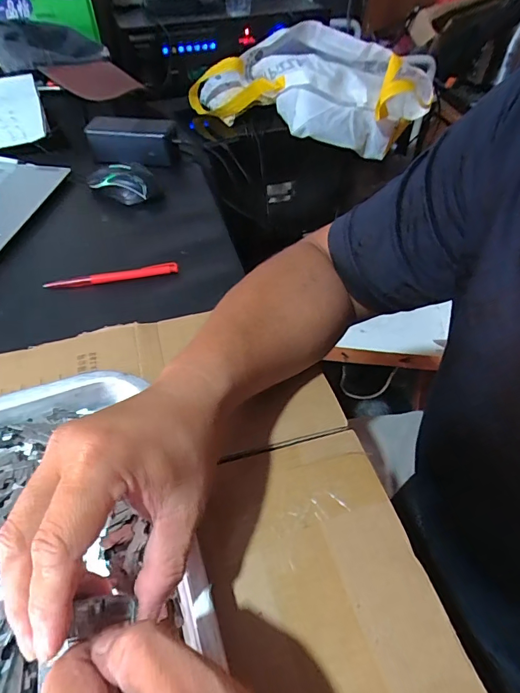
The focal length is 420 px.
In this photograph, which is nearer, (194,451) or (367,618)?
(194,451)

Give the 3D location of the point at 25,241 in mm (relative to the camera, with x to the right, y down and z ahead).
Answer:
(-277, -124, 494)

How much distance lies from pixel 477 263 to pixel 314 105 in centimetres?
57.7

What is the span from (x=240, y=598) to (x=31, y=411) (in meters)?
0.21

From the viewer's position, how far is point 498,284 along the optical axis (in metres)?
0.28

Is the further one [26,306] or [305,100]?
[305,100]

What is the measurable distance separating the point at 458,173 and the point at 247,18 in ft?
2.66

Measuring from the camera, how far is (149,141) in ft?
1.98

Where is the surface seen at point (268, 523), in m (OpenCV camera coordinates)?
(0.006, 0.122, 0.288)

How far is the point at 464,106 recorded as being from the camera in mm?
1013

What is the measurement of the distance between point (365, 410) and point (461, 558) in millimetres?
875

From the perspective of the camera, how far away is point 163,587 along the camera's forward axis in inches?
7.95

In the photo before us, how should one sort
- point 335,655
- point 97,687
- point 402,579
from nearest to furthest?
point 97,687 < point 335,655 < point 402,579

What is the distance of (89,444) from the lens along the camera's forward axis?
18.7 cm

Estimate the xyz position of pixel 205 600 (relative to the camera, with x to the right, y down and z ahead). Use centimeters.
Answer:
(-3.1, 14.2, 23.3)

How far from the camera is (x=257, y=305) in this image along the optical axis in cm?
32.4

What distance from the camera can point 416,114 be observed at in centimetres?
80.2

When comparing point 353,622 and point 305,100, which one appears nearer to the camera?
point 353,622

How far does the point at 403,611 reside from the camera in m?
0.26

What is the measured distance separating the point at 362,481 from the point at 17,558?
224 mm

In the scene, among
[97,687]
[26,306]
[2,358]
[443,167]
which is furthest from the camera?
[26,306]

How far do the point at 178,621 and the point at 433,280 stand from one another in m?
0.29

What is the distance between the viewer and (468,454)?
346 mm
